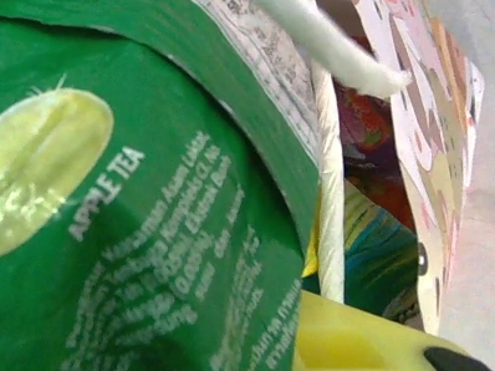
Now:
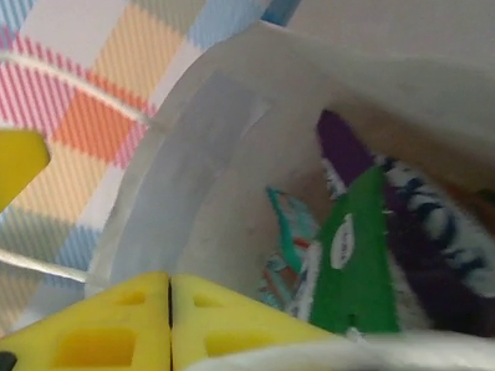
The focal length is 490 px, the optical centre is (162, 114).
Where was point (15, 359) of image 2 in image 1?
on the gripper
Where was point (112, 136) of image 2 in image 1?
out of view
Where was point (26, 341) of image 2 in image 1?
on the gripper
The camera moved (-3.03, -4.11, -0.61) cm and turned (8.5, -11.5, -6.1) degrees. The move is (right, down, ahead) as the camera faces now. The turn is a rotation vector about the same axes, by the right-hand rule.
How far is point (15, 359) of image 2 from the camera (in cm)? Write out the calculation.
In image 1: it moves with the camera, so can't triangulate
Depth ~ 6.2 cm
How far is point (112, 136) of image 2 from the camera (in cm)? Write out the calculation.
In image 1: out of view, so can't triangulate
Depth ~ 58.2 cm
